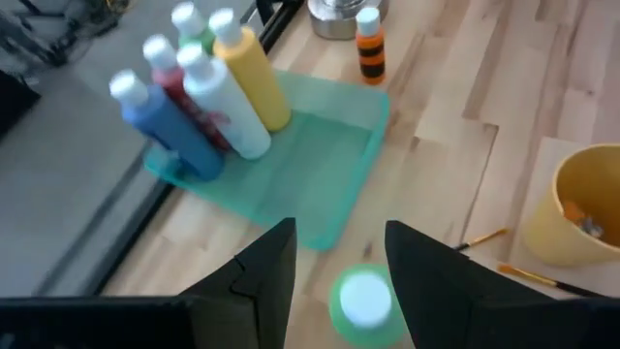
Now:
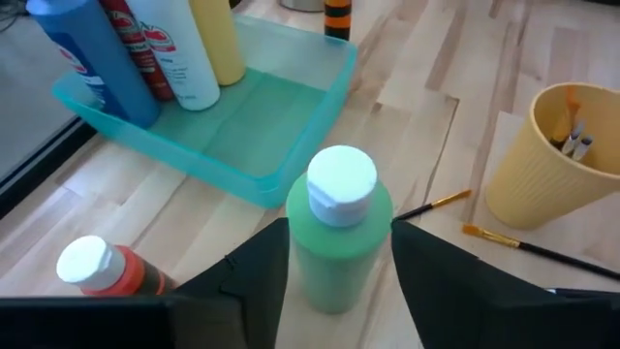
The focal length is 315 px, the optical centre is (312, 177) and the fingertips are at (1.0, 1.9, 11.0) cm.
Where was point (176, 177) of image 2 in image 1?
[242, 225]
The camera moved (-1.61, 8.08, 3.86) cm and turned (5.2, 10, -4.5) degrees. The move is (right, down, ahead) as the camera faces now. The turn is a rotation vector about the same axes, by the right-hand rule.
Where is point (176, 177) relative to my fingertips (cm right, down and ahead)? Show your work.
Match in image 1: (242, 225)
Lens distortion: small
Corrected for the turn = (242, 225) rotated by (-5.2, -10, 4.5) degrees = (174, 250)
Parallax in y = 250 − 177 = 73 px
Pixels from centre = 250 − 177 = 73 px
Depth = (focal length × move down − pixels from centre × move ahead) ÷ parallax = (315 × 8.08 − 73 × 3.86) ÷ 73 = (2545.2 − 281.78) ÷ 73 = 2263.42 ÷ 73 = 31.0 cm
Right of the camera = (x − centre x) × depth ÷ focal length = (176 − 312) × 31.0 ÷ 315 = -13.4 cm
Down from the camera = (y − centre y) × depth ÷ focal length = (177 − 177) × 31.0 ÷ 315 = 0.0 cm
Offset = (right, down, depth) − fingertips = (-13.4, 0.0, 31.0) − (1.0, 1.9, 11.0) = (-14.4, -1.9, 20.0) cm
Would closing now pinch that exact spot? no
